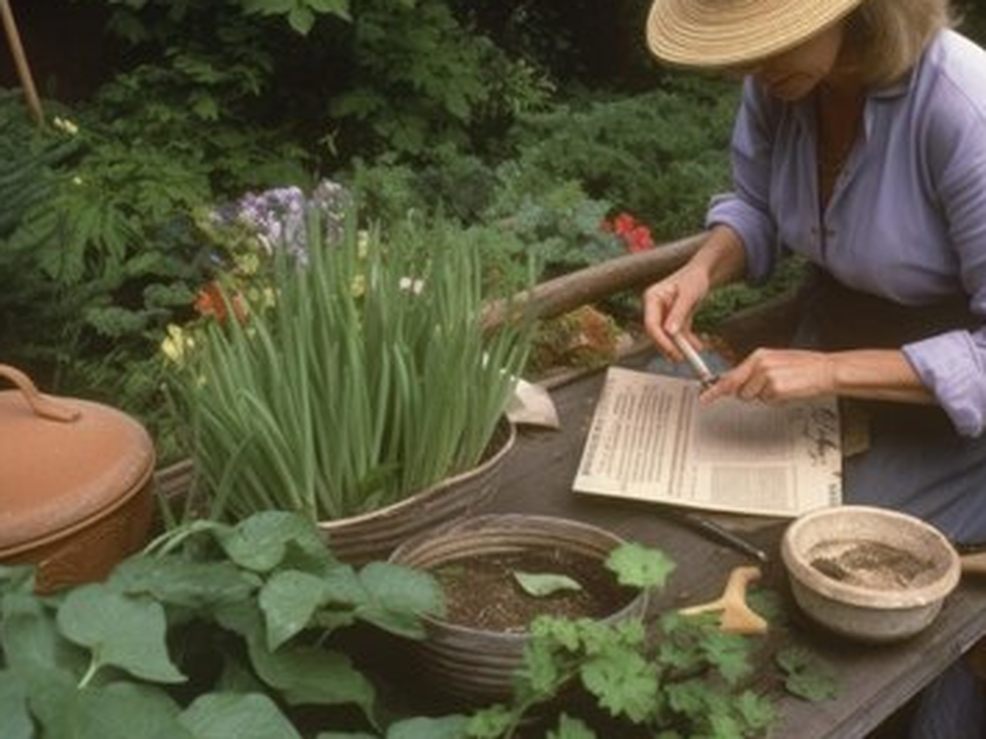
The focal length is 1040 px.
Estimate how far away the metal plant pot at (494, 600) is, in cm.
127.3
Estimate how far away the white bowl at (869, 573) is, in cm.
146.0
